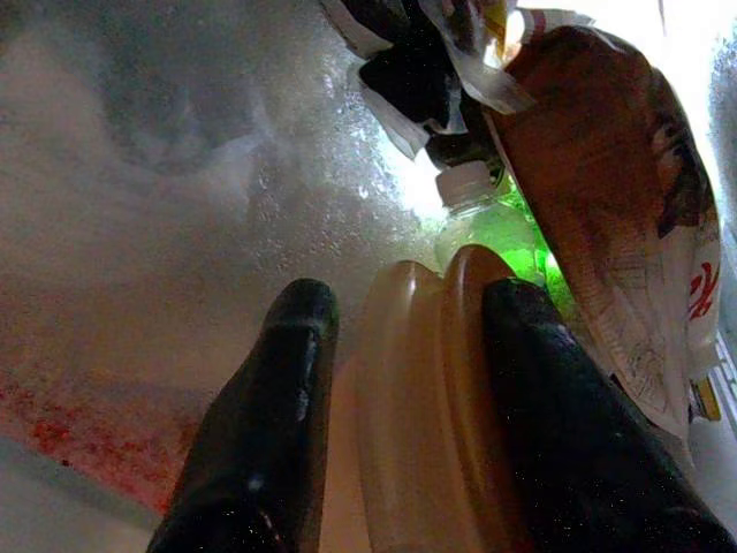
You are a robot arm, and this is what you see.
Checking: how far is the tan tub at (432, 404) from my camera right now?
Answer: ~3.0in.
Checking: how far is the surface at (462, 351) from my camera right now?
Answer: ~3.2in.
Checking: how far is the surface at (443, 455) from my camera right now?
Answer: ~2.8in.
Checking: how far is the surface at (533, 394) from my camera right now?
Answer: ~2.6in.
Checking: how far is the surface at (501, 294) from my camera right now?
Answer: ~3.5in.
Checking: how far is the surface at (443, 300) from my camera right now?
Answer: ~3.6in.
